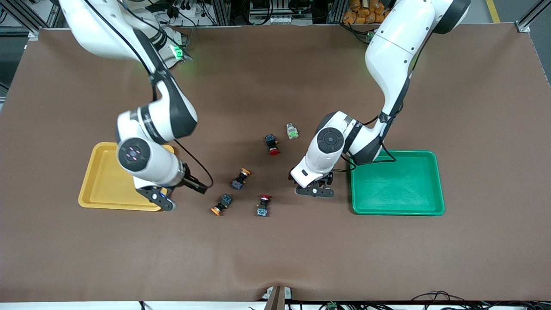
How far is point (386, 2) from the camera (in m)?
0.713
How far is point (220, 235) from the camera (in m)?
1.026
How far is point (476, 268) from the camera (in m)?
0.970
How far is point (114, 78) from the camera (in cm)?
127.6
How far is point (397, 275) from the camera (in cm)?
96.8
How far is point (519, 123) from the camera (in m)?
1.161
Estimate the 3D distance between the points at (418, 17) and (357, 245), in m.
0.736
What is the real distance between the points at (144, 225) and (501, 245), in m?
1.291
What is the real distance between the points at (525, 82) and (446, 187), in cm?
65.7
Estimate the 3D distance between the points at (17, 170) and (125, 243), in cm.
55.9
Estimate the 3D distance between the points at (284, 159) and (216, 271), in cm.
48.2
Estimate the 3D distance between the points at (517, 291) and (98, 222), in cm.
148.7
